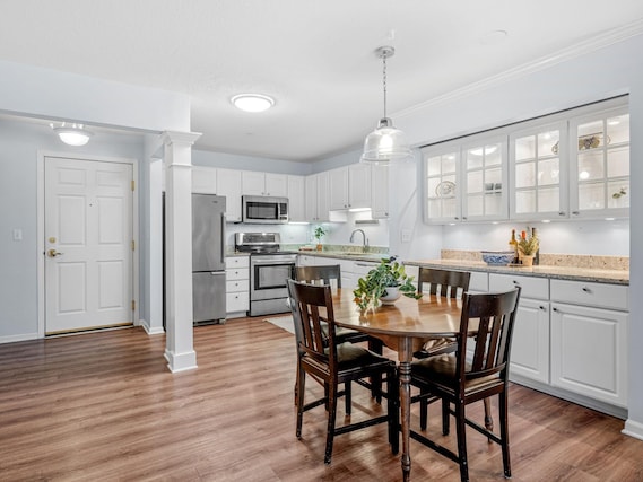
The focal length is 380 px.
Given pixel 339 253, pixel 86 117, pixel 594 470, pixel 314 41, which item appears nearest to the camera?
pixel 594 470

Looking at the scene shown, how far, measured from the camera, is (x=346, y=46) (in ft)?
8.46

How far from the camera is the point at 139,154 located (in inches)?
192

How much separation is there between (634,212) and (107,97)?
3834 millimetres

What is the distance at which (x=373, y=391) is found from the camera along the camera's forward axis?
2.50 m

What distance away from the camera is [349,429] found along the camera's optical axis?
6.63ft

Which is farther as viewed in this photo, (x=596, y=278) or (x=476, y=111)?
(x=476, y=111)

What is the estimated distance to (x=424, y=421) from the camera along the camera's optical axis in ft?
7.73

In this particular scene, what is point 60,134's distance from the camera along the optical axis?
157 inches

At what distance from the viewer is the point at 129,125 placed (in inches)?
125

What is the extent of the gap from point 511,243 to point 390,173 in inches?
55.4

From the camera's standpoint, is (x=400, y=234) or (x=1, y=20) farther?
(x=400, y=234)

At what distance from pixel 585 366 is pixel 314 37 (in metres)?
2.80

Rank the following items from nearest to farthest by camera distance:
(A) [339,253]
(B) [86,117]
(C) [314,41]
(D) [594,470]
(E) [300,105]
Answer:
(D) [594,470]
(C) [314,41]
(B) [86,117]
(E) [300,105]
(A) [339,253]

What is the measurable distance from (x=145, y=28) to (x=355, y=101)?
1935 mm

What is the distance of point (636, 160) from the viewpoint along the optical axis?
2358mm

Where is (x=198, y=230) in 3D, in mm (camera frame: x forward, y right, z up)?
(4915, -1607, 132)

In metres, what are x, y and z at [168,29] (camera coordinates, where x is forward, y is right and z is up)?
(2.33, -0.95, 1.31)

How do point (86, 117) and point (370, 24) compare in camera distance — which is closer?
point (370, 24)

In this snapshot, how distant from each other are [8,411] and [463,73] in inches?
162

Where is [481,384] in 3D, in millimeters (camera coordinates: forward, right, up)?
(1911, 786, -705)

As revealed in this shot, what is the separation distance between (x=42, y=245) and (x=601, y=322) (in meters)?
5.31

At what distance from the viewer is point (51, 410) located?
2557mm
